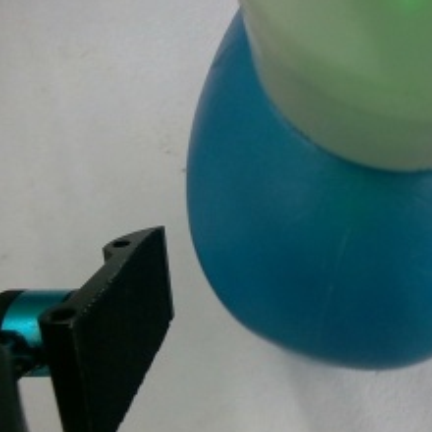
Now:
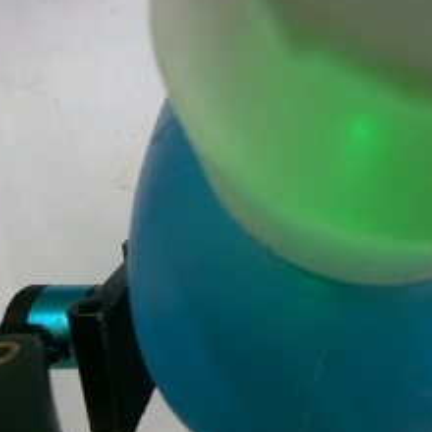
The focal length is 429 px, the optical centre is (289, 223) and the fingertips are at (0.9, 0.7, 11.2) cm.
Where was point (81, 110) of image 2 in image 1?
[132, 78]
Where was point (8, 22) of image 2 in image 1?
out of view
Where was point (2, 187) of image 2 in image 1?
[58, 147]
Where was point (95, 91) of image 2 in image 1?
[145, 60]
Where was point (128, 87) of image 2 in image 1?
[176, 58]
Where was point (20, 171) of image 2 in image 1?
[74, 133]
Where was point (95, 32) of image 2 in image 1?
[147, 4]
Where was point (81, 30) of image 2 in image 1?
[135, 2]
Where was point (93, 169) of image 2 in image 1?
[141, 134]
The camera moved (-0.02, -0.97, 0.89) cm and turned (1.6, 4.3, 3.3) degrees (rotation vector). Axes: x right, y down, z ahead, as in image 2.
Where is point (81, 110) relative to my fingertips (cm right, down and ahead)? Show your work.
Match in image 1: (132, 78)
Lens distortion: small
With the camera's turn undone = (132, 78) rotated by (-1.6, -4.3, -3.3) degrees = (88, 97)
Disparity in y = 97 - 110 = -13 px
Pixels from centre = 97 - 223 = -126 px
Depth = (focal length · move down - pixels from centre · move ahead) / disparity = (429 · (-0.97) - (-126) · 0.89) / (-13) = (-416.13 - (-112.14)) / (-13) = -303.99 / (-13) = 23.4 cm
Right of the camera ≈ -11.5 cm
Down from the camera ≈ -6.2 cm
From the fingertips = (right, down, depth) - fingertips = (-11.5, -6.2, 23.4) - (0.9, 0.7, 11.2) = (-12.4, -6.9, 12.2) cm
Would the fingertips close on that exact spot? no
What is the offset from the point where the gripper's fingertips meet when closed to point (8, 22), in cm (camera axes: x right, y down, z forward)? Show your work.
Match in image 1: out of view, so can't triangulate
Estimated depth ≈ 25.7 cm
Right of the camera ≈ -17.1 cm
Down from the camera ≈ -12.2 cm
From the fingertips = (right, down, depth) - fingertips = (-17.1, -12.2, 25.7) - (0.9, 0.7, 11.2) = (-18.0, -12.9, 14.5) cm
Would the fingertips close on that exact spot? no
